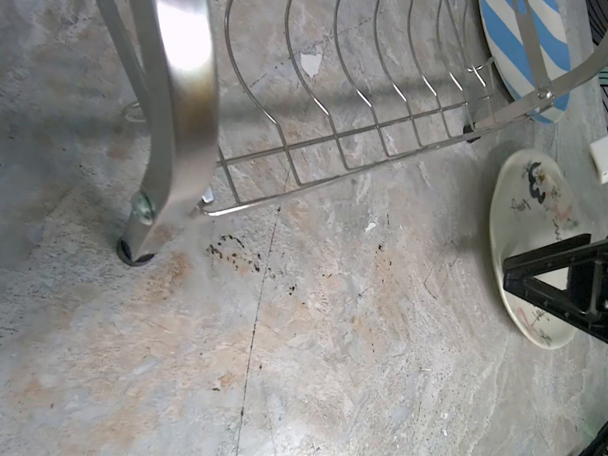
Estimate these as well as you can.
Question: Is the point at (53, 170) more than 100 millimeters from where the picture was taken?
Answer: yes

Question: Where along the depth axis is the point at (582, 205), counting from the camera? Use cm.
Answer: 48.8 centimeters, roughly.

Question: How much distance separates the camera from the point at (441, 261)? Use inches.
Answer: 12.7 inches.

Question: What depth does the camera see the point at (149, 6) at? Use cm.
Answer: 8.4 centimeters or so.

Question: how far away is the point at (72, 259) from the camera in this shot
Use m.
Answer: Maybe 0.196 meters.

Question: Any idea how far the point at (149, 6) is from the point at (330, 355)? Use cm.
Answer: They're about 20.9 centimeters apart.

